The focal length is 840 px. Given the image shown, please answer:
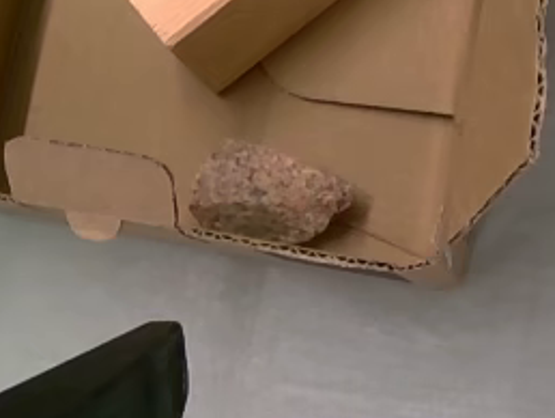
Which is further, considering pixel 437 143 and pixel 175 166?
pixel 175 166

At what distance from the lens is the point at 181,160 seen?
1.308ft

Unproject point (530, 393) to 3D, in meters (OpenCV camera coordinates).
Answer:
(0.107, 0.078, 0.342)

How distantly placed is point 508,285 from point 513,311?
0.037 feet

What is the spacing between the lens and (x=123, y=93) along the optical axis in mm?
413

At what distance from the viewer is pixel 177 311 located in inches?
15.44

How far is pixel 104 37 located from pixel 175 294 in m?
0.13

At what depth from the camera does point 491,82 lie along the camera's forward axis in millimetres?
231

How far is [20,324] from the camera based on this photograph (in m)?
0.41

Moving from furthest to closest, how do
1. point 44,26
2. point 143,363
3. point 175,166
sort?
1. point 44,26
2. point 175,166
3. point 143,363

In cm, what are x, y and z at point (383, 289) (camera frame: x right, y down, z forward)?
(4.7, 3.6, 36.7)

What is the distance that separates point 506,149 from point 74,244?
0.854 ft

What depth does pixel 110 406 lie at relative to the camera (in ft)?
0.29

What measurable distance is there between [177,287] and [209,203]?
48 mm

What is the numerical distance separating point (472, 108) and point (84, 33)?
0.23 m

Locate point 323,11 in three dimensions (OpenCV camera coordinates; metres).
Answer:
(0.022, -0.091, 0.388)

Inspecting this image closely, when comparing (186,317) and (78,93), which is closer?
(186,317)

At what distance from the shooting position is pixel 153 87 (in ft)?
1.34

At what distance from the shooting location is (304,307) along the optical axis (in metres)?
0.38

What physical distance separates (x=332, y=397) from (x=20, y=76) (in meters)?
0.22

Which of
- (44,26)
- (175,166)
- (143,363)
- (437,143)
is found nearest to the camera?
(143,363)

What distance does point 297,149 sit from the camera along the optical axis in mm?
385
